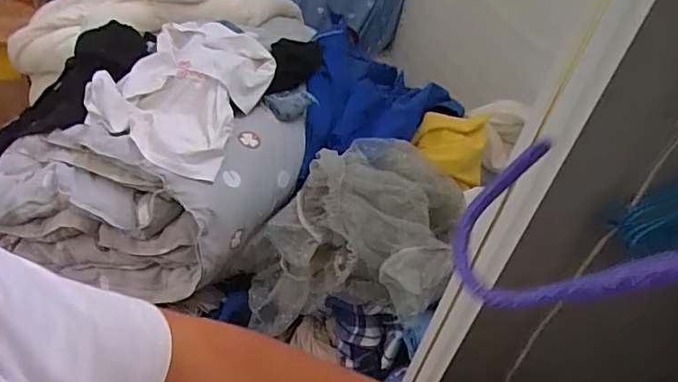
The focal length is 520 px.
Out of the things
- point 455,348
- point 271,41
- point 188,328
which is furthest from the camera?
point 271,41

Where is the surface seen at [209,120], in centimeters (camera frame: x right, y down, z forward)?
(-22.7, -12.1, 87.9)

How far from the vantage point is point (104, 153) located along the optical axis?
33.76 inches

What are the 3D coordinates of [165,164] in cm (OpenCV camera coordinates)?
(-28.1, -4.2, 80.2)

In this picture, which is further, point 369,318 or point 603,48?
point 369,318

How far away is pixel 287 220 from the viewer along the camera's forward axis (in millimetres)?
867

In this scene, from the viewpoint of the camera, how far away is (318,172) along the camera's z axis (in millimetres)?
867

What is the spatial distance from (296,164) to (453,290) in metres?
0.422

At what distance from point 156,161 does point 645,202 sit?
64.6cm

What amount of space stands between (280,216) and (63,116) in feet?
1.527

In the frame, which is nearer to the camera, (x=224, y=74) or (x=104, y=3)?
(x=224, y=74)

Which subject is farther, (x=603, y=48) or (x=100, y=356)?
(x=603, y=48)

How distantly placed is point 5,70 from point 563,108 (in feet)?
6.198

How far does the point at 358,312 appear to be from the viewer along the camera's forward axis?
0.847m

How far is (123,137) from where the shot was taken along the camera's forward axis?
2.829ft

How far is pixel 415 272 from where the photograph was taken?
761 millimetres

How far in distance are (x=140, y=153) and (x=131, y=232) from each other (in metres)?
0.139

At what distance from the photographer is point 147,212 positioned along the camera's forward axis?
83.3 cm

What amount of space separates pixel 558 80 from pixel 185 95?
650 millimetres

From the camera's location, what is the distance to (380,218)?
0.807 m

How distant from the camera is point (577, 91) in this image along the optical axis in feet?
1.515

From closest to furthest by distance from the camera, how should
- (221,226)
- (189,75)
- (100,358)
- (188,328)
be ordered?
(100,358)
(188,328)
(221,226)
(189,75)

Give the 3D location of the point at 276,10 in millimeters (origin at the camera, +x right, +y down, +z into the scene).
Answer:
(-172, -470, 1377)
